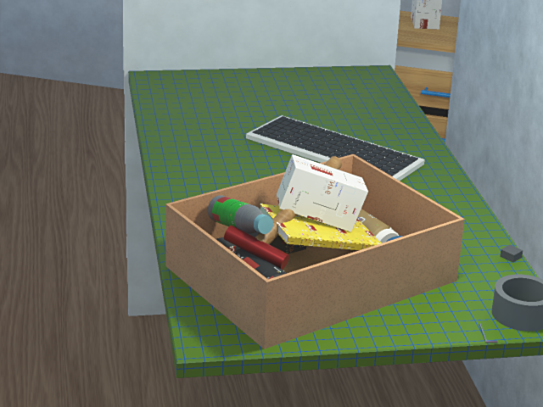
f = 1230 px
camera range to the box near (321, 193): 2.04 m.
farther from viewpoint the book near (321, 232) vs the spot at (265, 114): The spot at (265, 114).
the bottle near (238, 215) vs the keyboard near (330, 145) closest: The bottle.
